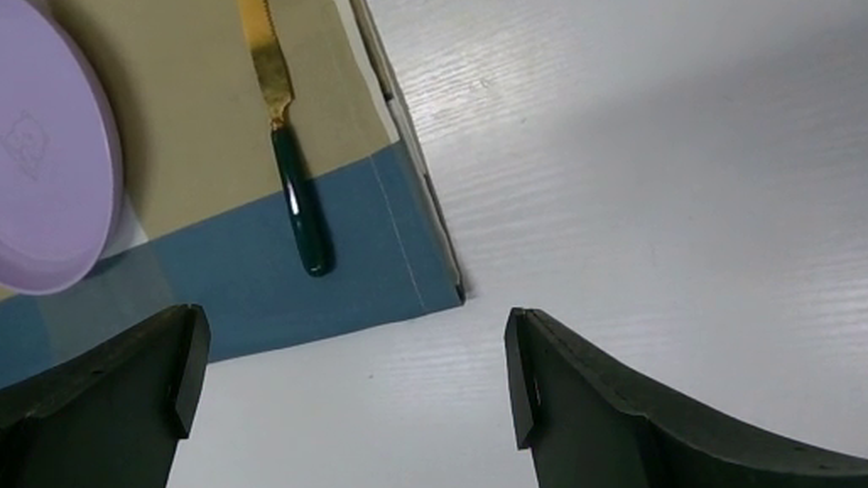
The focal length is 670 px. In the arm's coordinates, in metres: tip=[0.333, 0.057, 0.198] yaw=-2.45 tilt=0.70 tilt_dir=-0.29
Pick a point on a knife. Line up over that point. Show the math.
Knife: pixel (272, 73)
Where the gripper would land: (538, 172)
Offset right in the picture ~ -0.138 m
Offset up in the picture ~ 0.042 m
Picture right, in the arm's axes = (cos(yaw), sin(yaw)) = (cos(-2.45), sin(-2.45)) = (-0.770, -0.638)
Picture up, in the arm's axes = (-sin(yaw), cos(yaw)) = (0.638, -0.770)
Move = offset right * picture right + offset up * picture up = -0.138 * (-0.770, -0.638) + 0.042 * (0.638, -0.770) = (0.133, 0.056) m
Goal = tip + move = (0.333, 0.057) + (0.133, 0.056) = (0.466, 0.113) m
Distance to move = sqrt(0.133**2 + 0.056**2) = 0.144 m
Lined up before the move (within 0.02 m)? 0.144 >= 0.02, so no
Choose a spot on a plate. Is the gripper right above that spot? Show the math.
Plate: pixel (2, 119)
Where the gripper would land: (538, 172)
Offset right in the picture ~ -0.347 m
Offset up in the picture ~ 0.009 m
Picture right, in the arm's axes = (cos(yaw), sin(yaw)) = (cos(-2.45), sin(-2.45)) = (-0.770, -0.638)
Picture up, in the arm's axes = (-sin(yaw), cos(yaw)) = (0.638, -0.770)
Move = offset right * picture right + offset up * picture up = -0.347 * (-0.770, -0.638) + 0.009 * (0.638, -0.770) = (0.273, 0.214) m
Goal = tip + move = (0.333, 0.057) + (0.273, 0.214) = (0.606, 0.271) m
Distance to move = sqrt(0.273**2 + 0.214**2) = 0.347 m
Lined up (within 0.02 m)? 0.347 >= 0.02, so no
